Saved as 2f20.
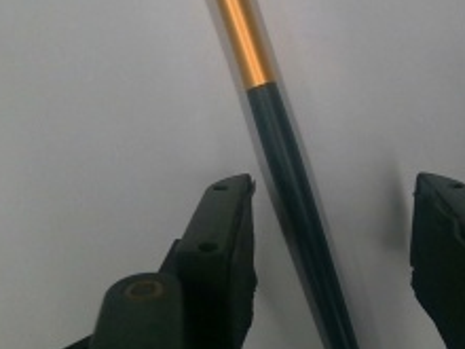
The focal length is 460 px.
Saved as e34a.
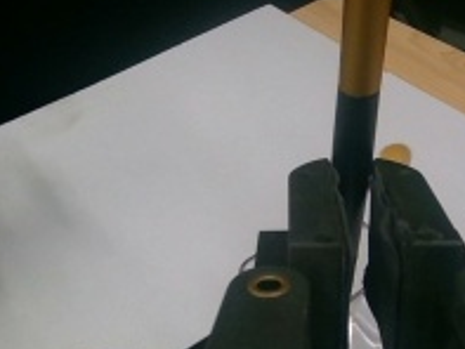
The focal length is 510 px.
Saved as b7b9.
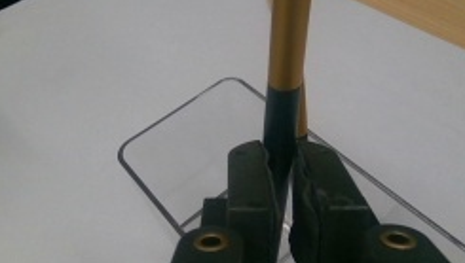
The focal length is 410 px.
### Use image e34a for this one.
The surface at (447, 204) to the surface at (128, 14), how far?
I get 58.7 centimetres.

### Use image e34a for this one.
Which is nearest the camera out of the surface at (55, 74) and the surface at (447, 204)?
That's the surface at (447, 204).

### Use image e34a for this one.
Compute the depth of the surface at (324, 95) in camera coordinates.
About 47.5 centimetres from the camera.

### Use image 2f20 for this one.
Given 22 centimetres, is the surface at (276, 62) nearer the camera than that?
Yep

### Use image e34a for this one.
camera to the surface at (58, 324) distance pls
35.8 centimetres, roughly.

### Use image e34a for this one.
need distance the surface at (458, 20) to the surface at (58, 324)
Around 161.4 centimetres, point to point.

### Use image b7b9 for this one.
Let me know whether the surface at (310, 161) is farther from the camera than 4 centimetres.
Yep

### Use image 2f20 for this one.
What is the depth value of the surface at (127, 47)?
Roughly 11.8 centimetres.

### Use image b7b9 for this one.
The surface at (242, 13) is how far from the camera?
Somewhere near 38.6 centimetres.

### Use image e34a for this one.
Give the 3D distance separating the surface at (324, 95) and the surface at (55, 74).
About 43.4 centimetres apart.

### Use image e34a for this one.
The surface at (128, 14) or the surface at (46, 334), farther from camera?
The surface at (128, 14), by depth.

